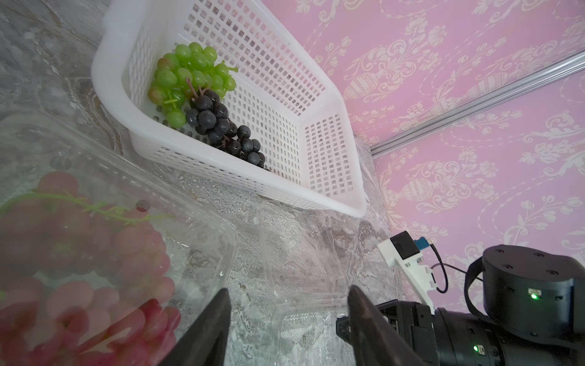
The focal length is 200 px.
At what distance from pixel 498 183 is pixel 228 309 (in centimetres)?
82.2

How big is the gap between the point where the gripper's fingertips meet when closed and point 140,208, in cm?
17.9

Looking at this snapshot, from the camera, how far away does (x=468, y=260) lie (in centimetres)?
60.2

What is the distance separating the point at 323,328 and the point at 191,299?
0.221 metres

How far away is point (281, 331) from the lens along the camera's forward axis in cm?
27.0

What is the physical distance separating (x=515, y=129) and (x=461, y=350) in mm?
711

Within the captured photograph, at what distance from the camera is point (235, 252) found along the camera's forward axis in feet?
0.845

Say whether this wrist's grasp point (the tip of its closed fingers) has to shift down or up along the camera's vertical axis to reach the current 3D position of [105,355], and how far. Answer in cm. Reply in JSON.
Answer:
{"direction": "down", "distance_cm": 4.4}

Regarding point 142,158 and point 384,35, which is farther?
point 384,35

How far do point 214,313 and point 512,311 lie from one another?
0.257 m

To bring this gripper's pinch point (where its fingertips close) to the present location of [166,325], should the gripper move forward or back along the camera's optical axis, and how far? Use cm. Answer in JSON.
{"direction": "forward", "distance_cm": 5.8}

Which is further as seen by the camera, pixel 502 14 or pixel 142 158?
pixel 502 14

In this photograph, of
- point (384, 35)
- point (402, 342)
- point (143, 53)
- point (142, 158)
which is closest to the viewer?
point (402, 342)

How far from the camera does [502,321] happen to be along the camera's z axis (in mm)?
190

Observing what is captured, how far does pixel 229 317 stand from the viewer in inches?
3.71

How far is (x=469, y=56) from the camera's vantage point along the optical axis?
545 mm

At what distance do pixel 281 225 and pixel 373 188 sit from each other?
0.492 meters

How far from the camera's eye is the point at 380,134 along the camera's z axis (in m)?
0.818

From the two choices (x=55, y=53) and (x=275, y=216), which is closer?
(x=55, y=53)

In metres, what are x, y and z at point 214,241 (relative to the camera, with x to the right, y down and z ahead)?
(-0.090, 0.068, 0.243)

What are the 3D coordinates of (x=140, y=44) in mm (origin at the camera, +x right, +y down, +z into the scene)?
(-114, -96, 157)

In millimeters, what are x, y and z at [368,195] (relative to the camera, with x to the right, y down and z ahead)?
(252, 47, 661)

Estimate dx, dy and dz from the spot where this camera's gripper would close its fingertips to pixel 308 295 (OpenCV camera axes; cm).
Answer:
(2.9, 12.1, 23.1)

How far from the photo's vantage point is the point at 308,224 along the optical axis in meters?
0.385

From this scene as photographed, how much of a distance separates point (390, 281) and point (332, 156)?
39.9 cm

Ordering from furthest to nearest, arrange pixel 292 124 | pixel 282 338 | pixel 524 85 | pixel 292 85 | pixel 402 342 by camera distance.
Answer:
1. pixel 524 85
2. pixel 292 124
3. pixel 292 85
4. pixel 282 338
5. pixel 402 342

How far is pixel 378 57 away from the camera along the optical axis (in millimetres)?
541
